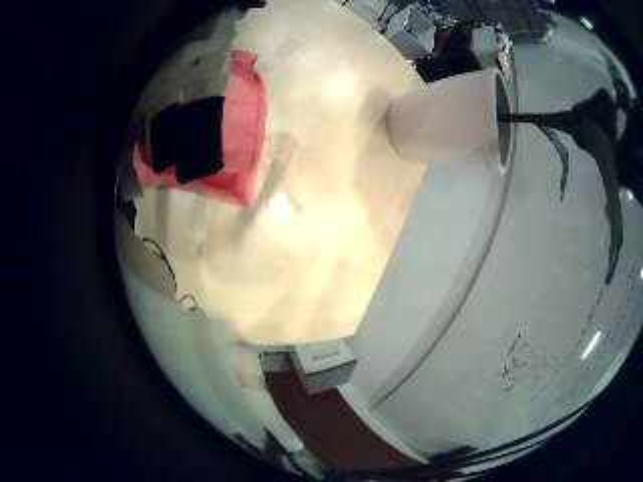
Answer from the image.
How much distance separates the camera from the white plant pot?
about 18.5 centimetres
